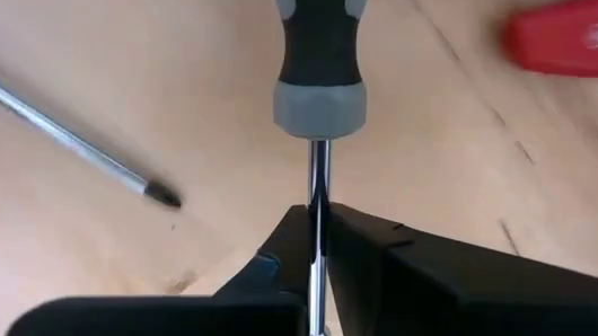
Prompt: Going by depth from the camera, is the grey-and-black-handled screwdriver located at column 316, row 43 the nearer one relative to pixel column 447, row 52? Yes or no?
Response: Yes.

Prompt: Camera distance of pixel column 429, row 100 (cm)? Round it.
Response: 12 cm.

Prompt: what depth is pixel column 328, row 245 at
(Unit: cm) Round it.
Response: 10 cm.

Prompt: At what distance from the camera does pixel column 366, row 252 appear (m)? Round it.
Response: 0.07 m.

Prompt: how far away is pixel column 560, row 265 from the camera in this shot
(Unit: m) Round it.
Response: 0.14 m.

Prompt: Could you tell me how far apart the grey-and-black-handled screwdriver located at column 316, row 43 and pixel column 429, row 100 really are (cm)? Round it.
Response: 5 cm.

